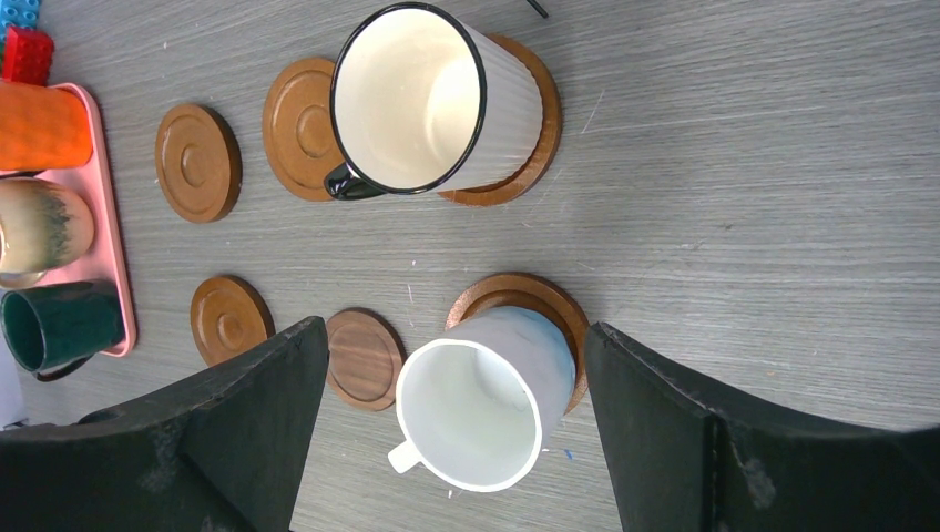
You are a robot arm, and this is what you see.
How far would my fingertips travel in a straight line to get to the round brown wooden coaster at pixel (367, 351)?
approximately 266 mm
